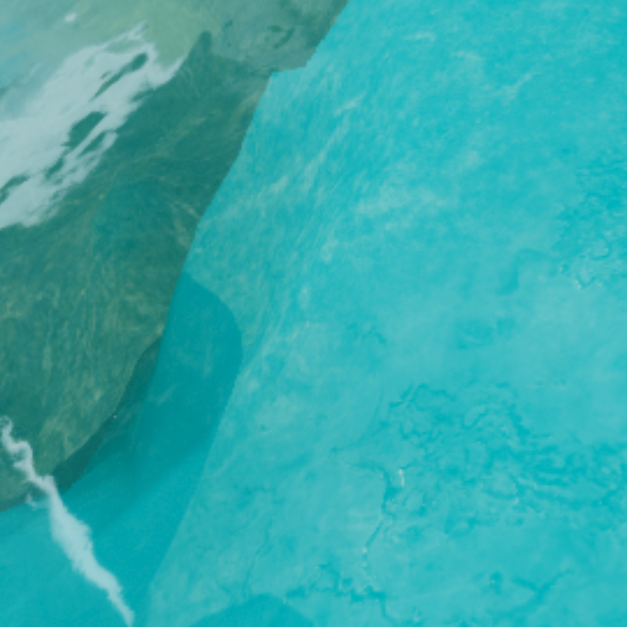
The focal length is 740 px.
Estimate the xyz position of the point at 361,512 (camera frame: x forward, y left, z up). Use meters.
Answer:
(5.38, -0.35, -1.48)

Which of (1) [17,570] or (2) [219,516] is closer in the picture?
(2) [219,516]

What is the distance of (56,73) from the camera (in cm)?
2298

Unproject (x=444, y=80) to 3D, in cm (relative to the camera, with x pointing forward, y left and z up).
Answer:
(718, -123, 216)

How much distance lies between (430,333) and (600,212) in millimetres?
1565

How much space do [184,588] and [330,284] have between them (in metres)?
2.90

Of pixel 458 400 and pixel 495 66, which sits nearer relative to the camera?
pixel 458 400

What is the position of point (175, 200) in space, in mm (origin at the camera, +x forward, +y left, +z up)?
(14563, 2667, 2113)

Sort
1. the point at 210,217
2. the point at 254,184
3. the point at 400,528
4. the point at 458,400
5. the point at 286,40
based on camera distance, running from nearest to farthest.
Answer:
1. the point at 400,528
2. the point at 458,400
3. the point at 254,184
4. the point at 210,217
5. the point at 286,40

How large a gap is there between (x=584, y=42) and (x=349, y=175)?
2405mm

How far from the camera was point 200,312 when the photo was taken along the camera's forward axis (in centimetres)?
950

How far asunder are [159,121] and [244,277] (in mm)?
14800

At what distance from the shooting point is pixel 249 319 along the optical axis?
28.2 ft

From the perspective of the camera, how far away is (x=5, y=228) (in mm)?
20283

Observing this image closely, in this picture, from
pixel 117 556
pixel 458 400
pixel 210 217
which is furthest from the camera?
pixel 210 217

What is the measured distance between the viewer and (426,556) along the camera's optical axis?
4702 mm

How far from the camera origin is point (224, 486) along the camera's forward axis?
22.1ft

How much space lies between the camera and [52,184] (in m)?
22.1

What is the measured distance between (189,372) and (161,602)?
365 centimetres

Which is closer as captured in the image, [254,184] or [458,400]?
[458,400]

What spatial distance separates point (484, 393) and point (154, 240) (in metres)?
9.91

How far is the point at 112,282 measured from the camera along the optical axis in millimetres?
13937

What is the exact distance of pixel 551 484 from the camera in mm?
4635
